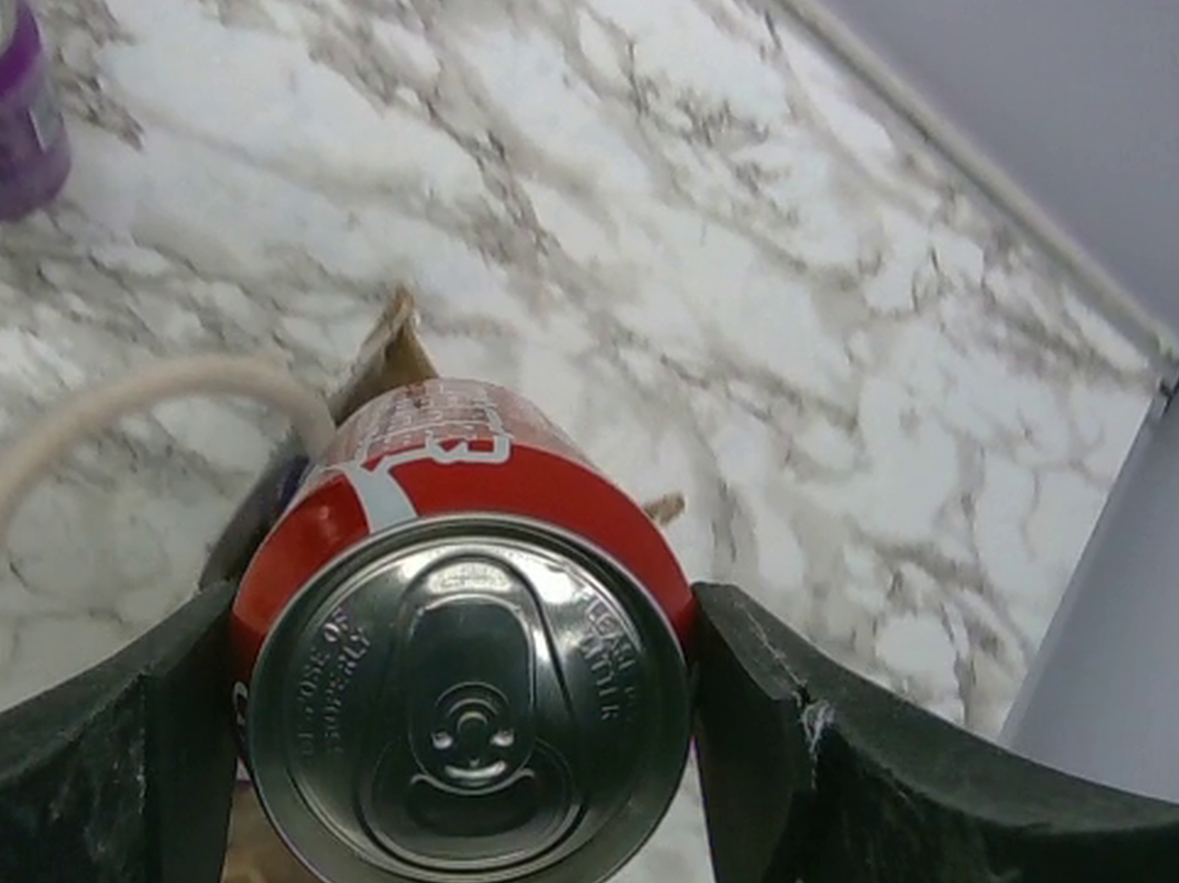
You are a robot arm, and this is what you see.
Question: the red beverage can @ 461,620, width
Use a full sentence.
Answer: The red beverage can @ 461,620 measures 2.5 inches across.

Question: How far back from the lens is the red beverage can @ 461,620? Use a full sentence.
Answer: Along the camera's viewing axis, the red beverage can @ 461,620 is 4.5 inches out.

